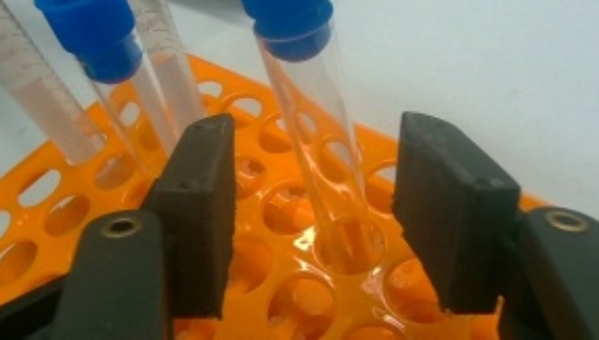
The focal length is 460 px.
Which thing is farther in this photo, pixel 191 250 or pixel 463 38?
pixel 463 38

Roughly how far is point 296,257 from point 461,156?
6.1cm

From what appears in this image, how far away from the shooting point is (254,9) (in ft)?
0.24

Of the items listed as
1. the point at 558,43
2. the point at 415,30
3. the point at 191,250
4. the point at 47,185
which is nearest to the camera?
the point at 191,250

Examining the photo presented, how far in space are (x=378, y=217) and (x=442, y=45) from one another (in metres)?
0.15

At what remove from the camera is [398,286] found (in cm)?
11.9

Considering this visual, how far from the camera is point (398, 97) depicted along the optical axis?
0.736 feet

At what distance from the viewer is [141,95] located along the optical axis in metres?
0.10

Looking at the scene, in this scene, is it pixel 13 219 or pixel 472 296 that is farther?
pixel 13 219

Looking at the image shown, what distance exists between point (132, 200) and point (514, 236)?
123mm

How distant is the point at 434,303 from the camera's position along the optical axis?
0.12m

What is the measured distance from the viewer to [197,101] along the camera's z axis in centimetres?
14.2

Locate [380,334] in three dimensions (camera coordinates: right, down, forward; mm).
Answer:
(20, 41, 115)

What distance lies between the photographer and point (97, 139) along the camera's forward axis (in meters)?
0.17

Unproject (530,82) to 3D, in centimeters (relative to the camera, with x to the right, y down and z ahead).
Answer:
(10.7, -4.1, 21.3)

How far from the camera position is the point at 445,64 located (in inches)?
9.17

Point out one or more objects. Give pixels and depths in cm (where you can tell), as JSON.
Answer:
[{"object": "orange rack", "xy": [7, 227]}, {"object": "blue-capped tube", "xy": [292, 30], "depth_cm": 7.6}]

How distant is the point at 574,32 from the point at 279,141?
0.17 m
